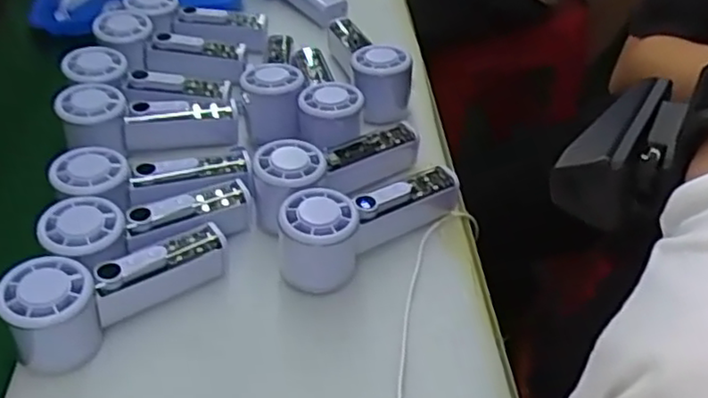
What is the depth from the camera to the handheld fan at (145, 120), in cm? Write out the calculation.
Opposite edges: (54, 112), (238, 131)
True span across the view: about 16.6 cm
Span in the image = sqrt((238 - 54)^2 + (131 - 112)^2) = 185 px
Focal length: about 680 px
Distance = focal length * true span / span in the image = 680 * 16.6 / 185 = 61.0 cm
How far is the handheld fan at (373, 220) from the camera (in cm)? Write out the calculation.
Opposite edges: (279, 233), (458, 202)
True span across the view: about 14.0 cm
Span in the image = sqrt((458 - 279)^2 + (233 - 202)^2) = 182 px
Distance = focal length * true span / span in the image = 680 * 14.0 / 182 = 52.3 cm
